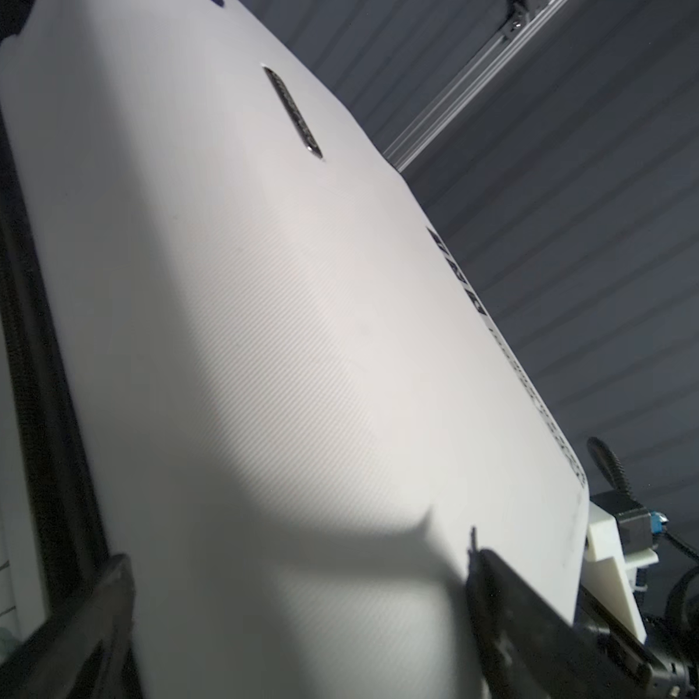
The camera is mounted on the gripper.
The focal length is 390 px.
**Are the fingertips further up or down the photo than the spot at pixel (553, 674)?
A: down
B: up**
B

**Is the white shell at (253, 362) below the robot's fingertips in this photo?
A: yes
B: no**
B

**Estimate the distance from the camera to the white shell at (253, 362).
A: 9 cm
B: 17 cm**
A

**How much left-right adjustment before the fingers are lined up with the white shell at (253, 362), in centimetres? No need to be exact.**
left: 1 cm

